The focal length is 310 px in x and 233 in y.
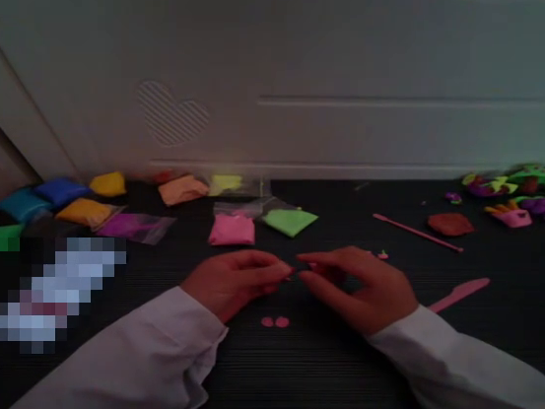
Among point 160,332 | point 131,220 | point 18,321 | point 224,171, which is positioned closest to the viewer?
point 160,332

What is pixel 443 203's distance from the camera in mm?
447

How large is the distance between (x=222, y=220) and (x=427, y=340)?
0.795 feet

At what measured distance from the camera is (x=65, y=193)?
0.36 m

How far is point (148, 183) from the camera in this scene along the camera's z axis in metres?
0.41

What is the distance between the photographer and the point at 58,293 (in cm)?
26.7

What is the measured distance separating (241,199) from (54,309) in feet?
0.87

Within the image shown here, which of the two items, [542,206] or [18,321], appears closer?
[18,321]

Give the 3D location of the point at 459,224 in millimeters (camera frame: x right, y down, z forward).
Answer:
(216, 34, 402)

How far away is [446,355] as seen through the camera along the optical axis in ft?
0.69

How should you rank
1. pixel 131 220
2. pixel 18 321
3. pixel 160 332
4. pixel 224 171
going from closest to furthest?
pixel 160 332 → pixel 18 321 → pixel 131 220 → pixel 224 171

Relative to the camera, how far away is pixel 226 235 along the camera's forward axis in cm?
34.4

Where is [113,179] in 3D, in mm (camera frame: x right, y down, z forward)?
(-212, -44, 402)

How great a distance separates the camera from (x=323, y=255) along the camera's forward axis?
255 mm

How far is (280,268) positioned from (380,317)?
0.09 metres

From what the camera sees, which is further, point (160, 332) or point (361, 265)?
point (361, 265)

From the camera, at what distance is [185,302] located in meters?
0.22

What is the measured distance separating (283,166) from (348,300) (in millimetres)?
279

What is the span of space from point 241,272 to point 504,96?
51.3 cm

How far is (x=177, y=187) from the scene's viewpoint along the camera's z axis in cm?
40.0

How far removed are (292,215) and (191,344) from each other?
229mm

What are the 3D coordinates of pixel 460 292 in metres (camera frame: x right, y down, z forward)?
(0.190, 0.120, 0.333)
